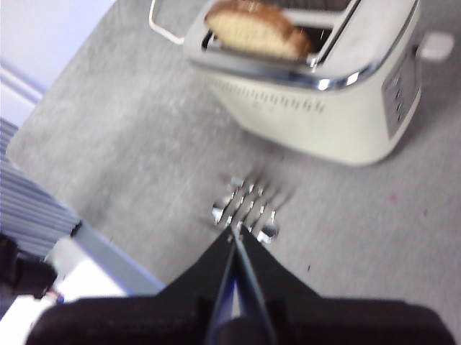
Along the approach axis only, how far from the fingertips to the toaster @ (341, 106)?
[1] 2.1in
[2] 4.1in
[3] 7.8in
3
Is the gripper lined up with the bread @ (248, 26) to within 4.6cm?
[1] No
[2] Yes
1
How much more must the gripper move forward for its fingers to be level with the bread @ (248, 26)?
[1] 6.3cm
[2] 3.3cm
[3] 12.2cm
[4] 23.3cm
4
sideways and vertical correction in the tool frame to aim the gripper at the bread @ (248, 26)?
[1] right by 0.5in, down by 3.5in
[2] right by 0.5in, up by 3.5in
2
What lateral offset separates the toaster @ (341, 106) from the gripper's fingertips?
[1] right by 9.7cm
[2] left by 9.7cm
1
